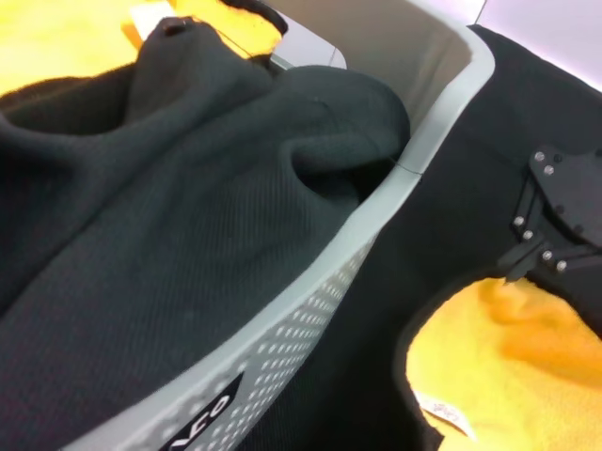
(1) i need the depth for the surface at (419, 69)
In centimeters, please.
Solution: Around 26.8 cm.
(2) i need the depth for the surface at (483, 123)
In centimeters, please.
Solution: Around 65.2 cm.
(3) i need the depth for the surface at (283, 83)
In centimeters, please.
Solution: Around 19.2 cm.
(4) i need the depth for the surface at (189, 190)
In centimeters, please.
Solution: Around 15.0 cm.
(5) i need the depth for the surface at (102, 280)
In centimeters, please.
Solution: Around 11.9 cm.
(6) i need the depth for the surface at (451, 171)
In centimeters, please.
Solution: Around 56.4 cm.
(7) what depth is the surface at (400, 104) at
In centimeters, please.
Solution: Around 23.4 cm.
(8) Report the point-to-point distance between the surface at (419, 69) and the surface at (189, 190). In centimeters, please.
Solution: Around 15.8 cm.
